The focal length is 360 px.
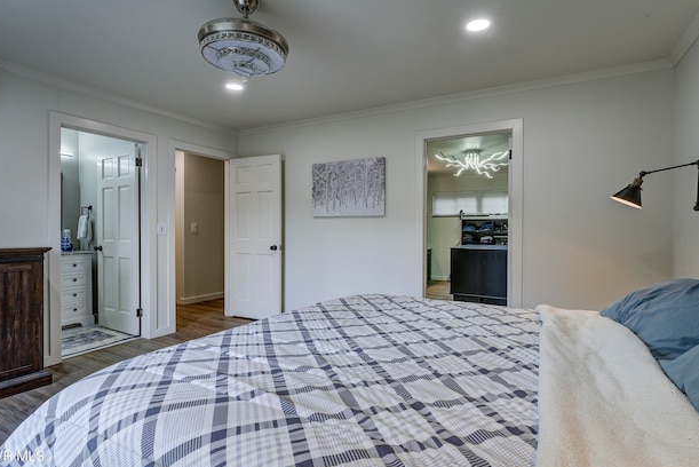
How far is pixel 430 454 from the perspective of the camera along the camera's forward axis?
74 centimetres

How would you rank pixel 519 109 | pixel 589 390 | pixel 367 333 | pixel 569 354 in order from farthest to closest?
pixel 519 109
pixel 367 333
pixel 569 354
pixel 589 390

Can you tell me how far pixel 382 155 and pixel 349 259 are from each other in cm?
117

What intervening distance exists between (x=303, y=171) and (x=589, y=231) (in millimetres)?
2912

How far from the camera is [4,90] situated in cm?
269

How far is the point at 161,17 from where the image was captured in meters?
2.12

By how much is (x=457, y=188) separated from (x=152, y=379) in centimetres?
747

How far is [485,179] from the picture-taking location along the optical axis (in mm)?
7486

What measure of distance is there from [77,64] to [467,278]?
5086 mm

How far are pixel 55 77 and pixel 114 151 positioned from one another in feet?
3.80

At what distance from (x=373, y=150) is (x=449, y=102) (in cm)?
88

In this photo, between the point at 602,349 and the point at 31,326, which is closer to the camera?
the point at 602,349

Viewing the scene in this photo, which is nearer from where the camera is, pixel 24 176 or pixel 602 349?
pixel 602 349

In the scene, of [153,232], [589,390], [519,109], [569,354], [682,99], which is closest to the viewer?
[589,390]

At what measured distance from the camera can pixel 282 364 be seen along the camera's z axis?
1.21m

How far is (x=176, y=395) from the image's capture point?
36.8 inches

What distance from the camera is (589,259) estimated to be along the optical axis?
2.88m

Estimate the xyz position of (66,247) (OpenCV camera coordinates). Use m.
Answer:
(-3.30, 0.17, 4.19)

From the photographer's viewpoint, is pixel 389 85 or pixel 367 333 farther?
pixel 389 85

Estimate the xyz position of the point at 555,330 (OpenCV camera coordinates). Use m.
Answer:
(0.85, 0.40, 1.47)

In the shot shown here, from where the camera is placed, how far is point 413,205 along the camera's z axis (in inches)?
141

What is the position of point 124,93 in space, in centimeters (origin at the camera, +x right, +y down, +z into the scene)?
(-207, -129, 330)

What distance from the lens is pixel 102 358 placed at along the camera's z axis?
3.17 meters
